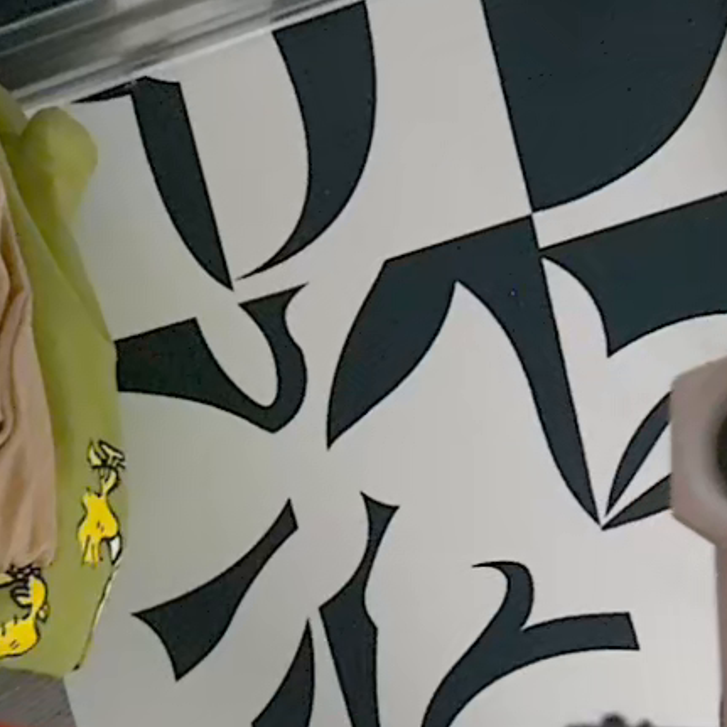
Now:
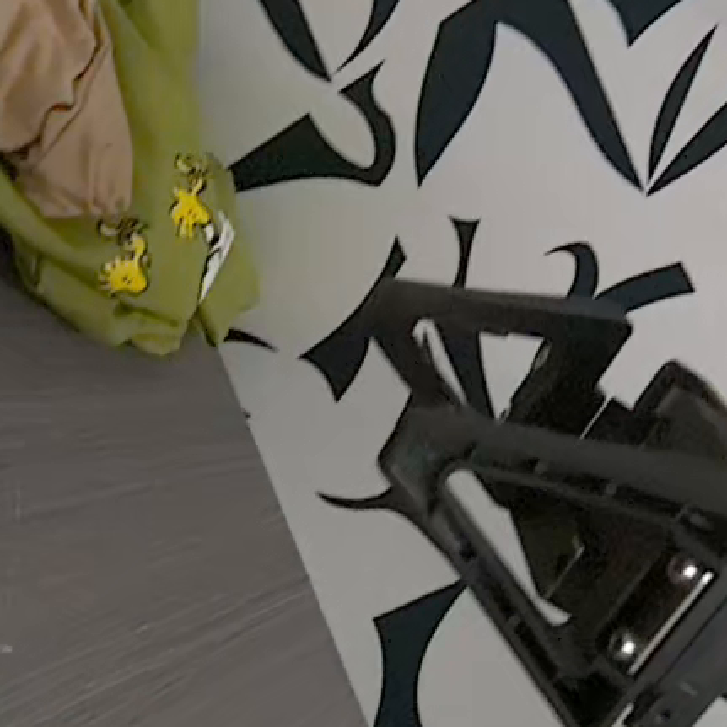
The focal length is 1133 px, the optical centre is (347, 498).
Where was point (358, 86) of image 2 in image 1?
[266, 305]
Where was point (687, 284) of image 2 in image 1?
[632, 637]
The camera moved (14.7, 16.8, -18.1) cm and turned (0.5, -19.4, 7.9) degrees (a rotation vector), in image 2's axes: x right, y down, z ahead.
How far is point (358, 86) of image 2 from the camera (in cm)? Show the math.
Match in image 1: (266, 305)
Lens distortion: small, but non-square pixels can throw off triangulation
Depth ≈ 79.6 cm
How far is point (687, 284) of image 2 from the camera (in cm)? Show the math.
Match in image 1: (632, 637)
Lens distortion: small, but non-square pixels can throw off triangulation
Depth ≈ 71.6 cm
